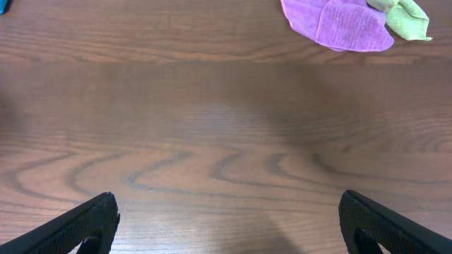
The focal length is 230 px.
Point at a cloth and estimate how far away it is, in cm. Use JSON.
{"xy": [340, 23], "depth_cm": 42.6}
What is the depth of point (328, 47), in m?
0.459
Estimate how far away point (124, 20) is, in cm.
47.3
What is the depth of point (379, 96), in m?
0.427
